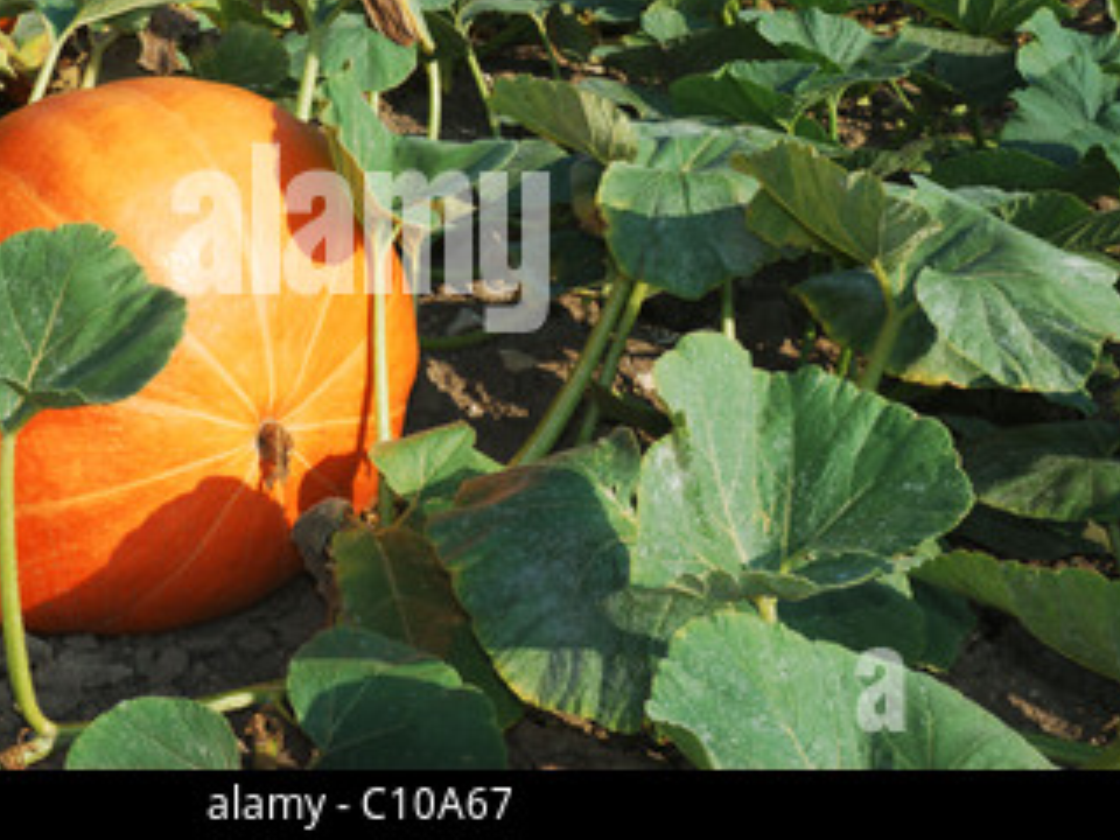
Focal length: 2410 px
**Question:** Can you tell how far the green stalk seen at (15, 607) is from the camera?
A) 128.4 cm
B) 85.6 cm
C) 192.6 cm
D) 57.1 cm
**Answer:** C

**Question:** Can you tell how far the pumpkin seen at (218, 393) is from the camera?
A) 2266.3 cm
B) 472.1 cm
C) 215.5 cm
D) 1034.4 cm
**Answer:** C

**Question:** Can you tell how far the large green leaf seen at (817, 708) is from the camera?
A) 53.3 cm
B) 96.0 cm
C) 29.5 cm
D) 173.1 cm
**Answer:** D

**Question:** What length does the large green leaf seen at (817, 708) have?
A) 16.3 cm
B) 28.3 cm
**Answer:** B

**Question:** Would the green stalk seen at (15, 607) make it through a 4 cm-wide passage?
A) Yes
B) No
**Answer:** A

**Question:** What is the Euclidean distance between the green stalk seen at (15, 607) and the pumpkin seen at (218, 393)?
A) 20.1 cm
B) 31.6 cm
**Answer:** B

